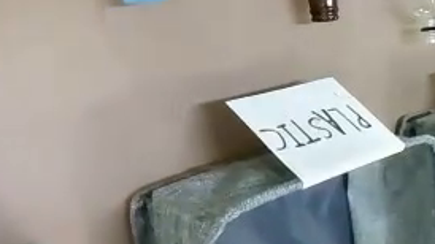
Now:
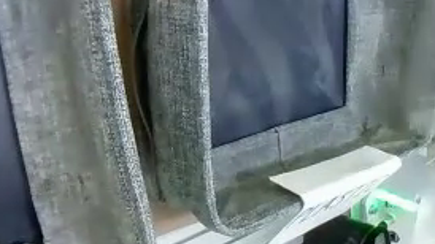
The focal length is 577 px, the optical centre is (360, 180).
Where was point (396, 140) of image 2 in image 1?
out of view
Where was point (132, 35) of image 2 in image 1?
out of view
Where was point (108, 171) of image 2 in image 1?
out of view
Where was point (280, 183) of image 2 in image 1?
out of view
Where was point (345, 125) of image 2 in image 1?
out of view
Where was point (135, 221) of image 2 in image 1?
out of view
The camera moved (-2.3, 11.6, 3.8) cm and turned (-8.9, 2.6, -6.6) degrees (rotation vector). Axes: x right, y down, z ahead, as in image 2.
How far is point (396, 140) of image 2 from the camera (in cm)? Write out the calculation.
In image 1: out of view, so can't triangulate
Estimated depth: about 57.3 cm
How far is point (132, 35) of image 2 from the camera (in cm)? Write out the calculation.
In image 1: out of view, so can't triangulate
Estimated depth: about 36.8 cm
